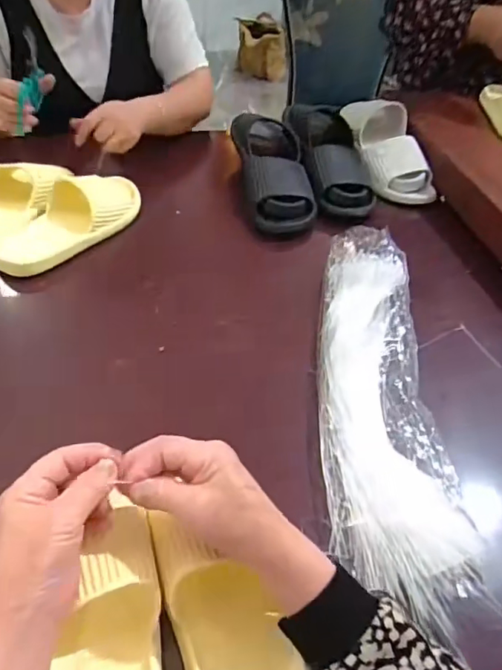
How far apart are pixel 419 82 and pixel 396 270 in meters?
0.649

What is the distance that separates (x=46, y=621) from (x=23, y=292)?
0.464 m

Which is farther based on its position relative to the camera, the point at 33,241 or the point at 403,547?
the point at 33,241

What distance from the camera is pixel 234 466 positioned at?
0.365 m

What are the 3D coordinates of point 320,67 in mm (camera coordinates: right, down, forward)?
(228, -879, 1680)

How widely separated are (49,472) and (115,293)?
0.376 meters

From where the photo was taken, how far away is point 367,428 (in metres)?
0.543

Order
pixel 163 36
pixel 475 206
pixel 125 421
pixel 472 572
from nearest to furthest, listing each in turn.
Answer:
pixel 472 572 → pixel 125 421 → pixel 475 206 → pixel 163 36

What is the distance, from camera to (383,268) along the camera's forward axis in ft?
2.267

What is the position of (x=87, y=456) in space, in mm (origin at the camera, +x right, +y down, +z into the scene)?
(-117, 86, 364)

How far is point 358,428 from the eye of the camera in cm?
54.0

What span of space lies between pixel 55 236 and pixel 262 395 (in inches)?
14.86

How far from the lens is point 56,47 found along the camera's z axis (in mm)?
941

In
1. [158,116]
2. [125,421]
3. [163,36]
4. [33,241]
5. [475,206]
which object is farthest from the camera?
[163,36]

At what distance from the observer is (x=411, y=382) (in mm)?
597

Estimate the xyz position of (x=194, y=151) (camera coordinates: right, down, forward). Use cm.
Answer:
(-11.2, -36.6, 102.4)

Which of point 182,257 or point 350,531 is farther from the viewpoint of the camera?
point 182,257

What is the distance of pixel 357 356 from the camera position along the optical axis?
59.9 cm

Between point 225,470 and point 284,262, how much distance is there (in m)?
0.434

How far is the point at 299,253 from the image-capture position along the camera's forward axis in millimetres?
759

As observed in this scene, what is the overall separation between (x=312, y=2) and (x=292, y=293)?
4.208ft

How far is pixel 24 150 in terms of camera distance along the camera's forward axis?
93.4 centimetres

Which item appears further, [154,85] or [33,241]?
[154,85]
